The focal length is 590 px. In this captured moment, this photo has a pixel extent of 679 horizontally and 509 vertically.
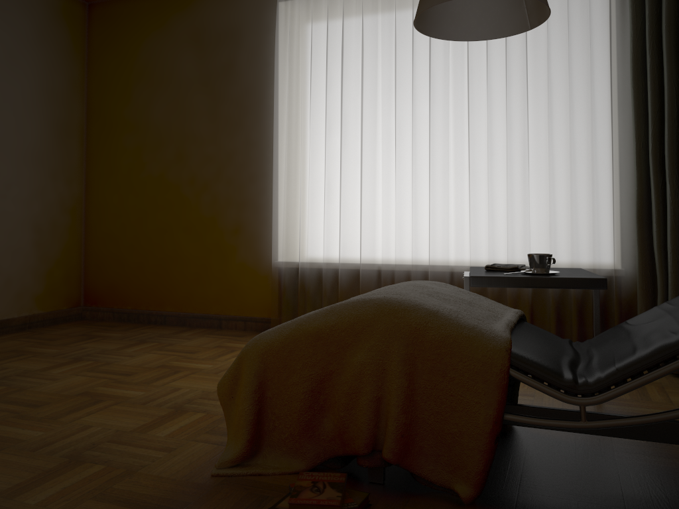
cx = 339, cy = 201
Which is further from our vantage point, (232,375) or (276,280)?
(276,280)

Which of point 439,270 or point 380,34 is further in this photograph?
point 380,34

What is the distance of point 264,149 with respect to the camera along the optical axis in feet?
13.1

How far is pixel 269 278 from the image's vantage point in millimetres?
3938

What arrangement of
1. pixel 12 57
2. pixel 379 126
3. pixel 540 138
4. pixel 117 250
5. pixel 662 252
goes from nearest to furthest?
pixel 662 252 → pixel 540 138 → pixel 379 126 → pixel 12 57 → pixel 117 250

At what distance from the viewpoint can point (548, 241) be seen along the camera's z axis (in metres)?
3.23

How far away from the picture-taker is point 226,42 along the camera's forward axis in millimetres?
4132

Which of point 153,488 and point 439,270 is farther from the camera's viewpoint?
point 439,270

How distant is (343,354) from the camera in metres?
1.67

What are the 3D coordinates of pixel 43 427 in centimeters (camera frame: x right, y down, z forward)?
(-105, 80, 208)

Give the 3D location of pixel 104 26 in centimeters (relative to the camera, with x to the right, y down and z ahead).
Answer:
(-182, -136, 454)

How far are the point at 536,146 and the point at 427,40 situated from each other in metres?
0.91

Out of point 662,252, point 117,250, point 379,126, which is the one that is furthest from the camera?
point 117,250

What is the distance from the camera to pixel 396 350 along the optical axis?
161 centimetres

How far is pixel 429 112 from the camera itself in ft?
11.4

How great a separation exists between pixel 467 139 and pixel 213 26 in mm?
2010

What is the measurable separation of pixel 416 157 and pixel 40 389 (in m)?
2.28

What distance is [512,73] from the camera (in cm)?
333

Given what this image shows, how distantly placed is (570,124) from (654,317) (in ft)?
5.37

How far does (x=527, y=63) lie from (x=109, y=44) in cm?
311

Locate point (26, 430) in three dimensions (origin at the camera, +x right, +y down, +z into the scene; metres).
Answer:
(-1.10, 0.80, 2.05)

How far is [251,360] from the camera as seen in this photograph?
5.83 ft

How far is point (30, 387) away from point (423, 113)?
8.19ft
